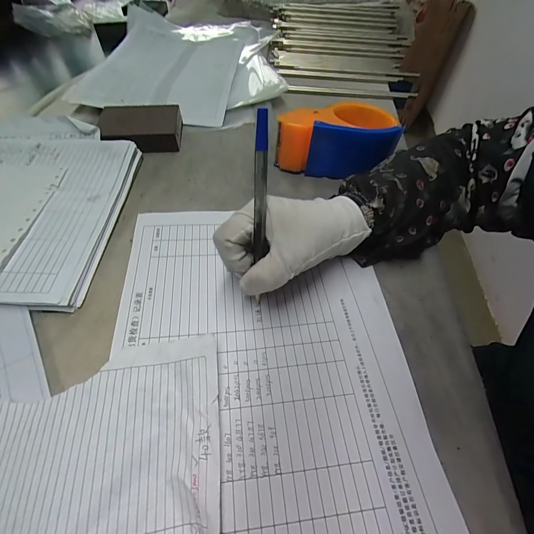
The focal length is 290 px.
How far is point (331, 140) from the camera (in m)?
0.312
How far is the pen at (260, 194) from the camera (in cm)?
20.9
